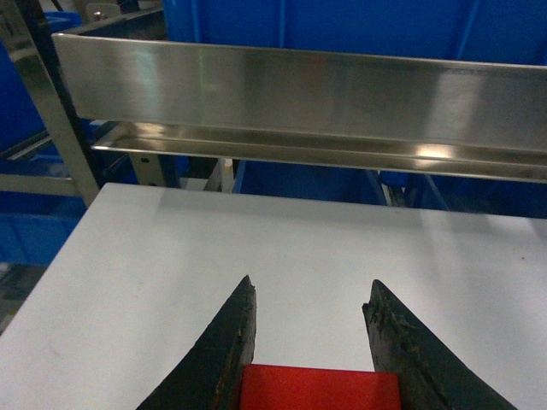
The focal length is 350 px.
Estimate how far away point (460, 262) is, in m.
0.355
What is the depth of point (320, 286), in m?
0.330
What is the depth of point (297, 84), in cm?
27.3
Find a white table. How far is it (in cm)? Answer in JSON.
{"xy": [257, 248], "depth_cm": 36.0}
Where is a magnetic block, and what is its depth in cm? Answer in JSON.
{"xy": [320, 389], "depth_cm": 6.8}
